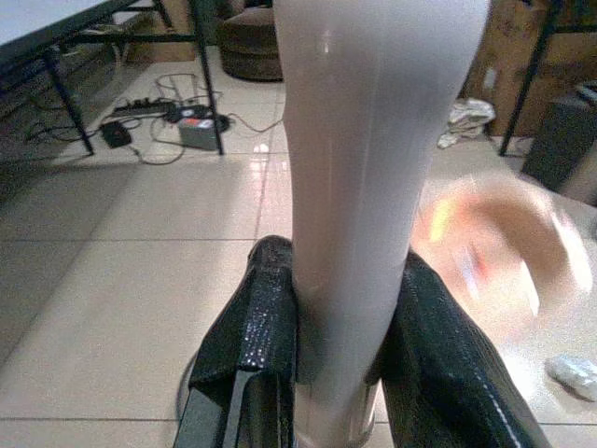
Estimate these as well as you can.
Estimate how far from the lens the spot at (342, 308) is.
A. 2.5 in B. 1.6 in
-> A
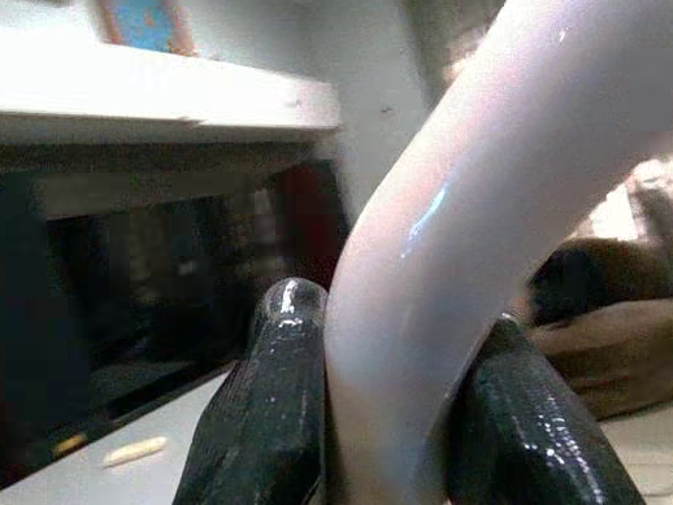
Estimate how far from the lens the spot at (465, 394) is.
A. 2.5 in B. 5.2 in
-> A
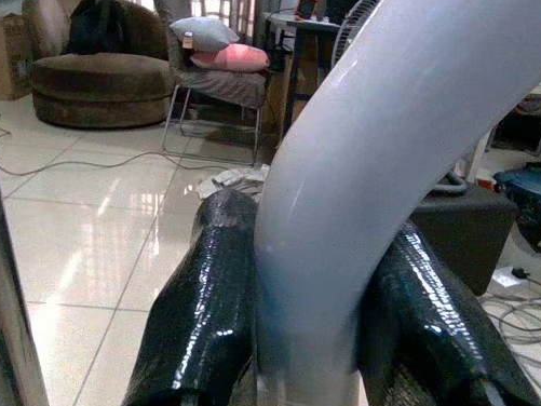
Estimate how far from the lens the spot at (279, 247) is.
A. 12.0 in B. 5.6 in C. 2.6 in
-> C
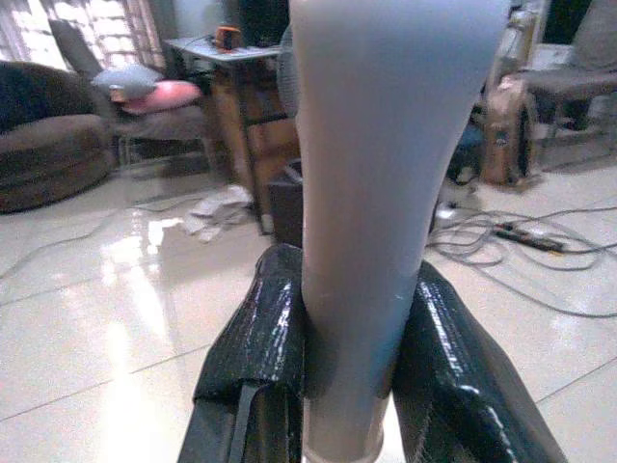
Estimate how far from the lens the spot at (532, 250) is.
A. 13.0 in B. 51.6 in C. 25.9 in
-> B
